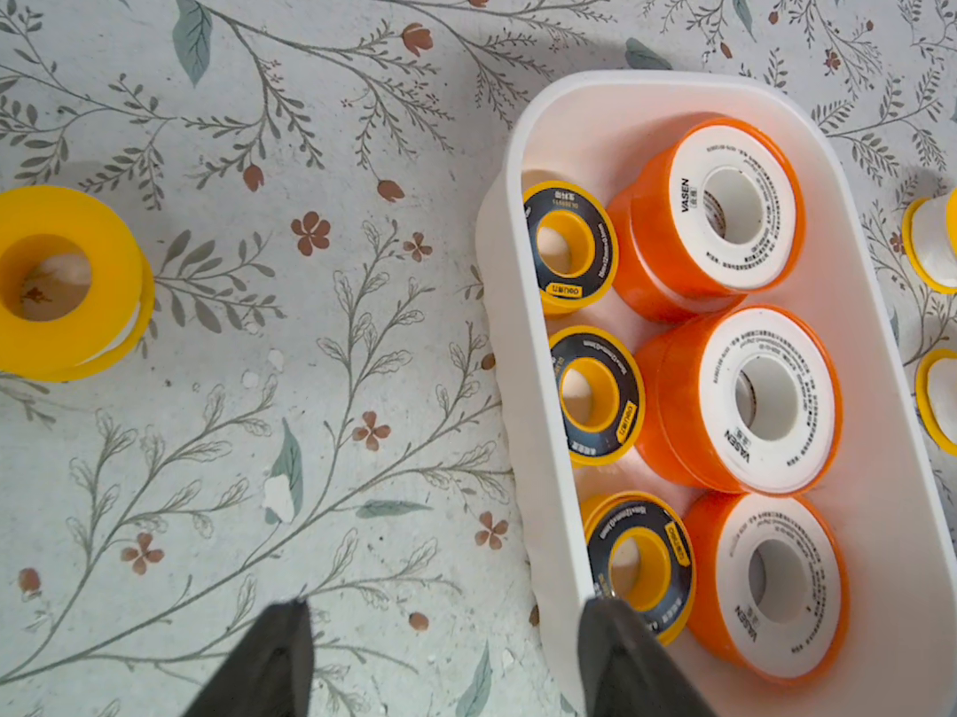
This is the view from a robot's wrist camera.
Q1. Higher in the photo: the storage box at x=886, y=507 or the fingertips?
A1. the storage box at x=886, y=507

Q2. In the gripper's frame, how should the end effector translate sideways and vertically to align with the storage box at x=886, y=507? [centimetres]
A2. right by 18.0 centimeters, down by 10.1 centimeters

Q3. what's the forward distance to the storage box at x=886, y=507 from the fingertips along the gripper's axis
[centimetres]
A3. approx. 12.5 centimeters

